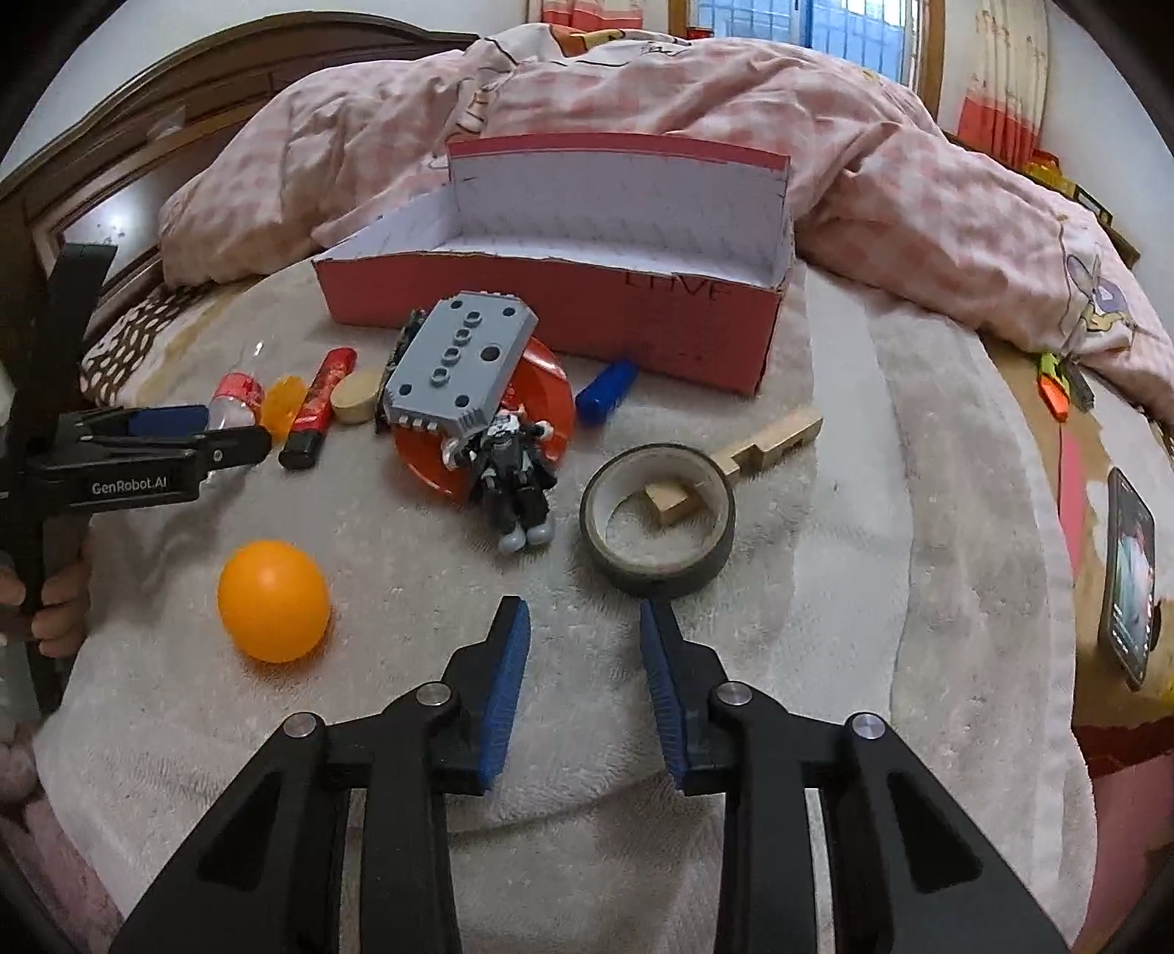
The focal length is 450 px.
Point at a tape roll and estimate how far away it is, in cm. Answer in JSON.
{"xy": [625, 475], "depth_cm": 15.0}
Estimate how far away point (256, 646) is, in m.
0.101
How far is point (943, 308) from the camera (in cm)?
24.3
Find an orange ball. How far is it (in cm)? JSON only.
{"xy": [271, 594], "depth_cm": 10.3}
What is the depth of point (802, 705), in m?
0.110
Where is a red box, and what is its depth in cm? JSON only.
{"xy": [650, 249], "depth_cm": 30.0}
